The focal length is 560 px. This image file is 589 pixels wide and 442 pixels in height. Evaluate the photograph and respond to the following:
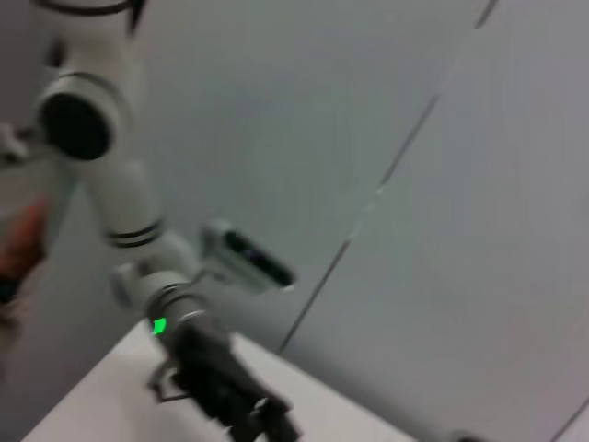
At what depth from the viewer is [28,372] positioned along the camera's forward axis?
106.8 cm

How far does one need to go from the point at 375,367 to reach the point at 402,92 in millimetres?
443

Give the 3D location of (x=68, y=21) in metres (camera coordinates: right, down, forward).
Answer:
(-0.176, -0.152, 0.427)

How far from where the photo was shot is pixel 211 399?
52.1cm

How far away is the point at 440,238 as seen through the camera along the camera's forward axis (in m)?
0.83

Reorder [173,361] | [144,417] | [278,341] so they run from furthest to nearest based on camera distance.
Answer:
[278,341] → [144,417] → [173,361]

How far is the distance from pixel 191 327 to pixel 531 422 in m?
0.62

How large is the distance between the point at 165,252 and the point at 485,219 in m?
0.46

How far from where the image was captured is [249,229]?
0.89 meters

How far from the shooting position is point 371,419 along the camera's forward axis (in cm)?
91.6

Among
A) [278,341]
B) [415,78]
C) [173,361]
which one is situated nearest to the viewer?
[173,361]

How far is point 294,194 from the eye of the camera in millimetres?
855

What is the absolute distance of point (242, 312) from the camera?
3.075 feet

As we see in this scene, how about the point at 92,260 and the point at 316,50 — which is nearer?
the point at 316,50

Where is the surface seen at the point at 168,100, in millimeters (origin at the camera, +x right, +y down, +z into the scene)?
(-201, -185, 852)

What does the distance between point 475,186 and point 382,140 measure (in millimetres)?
147

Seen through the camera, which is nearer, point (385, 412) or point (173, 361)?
point (173, 361)

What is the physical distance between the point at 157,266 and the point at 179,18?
15.95 inches

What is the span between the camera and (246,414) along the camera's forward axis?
1.674 ft

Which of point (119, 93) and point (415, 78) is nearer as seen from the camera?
point (119, 93)

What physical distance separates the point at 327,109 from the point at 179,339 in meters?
0.41

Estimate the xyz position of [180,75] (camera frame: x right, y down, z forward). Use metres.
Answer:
(-0.179, -0.220, 0.837)

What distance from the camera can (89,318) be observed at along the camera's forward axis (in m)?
1.00
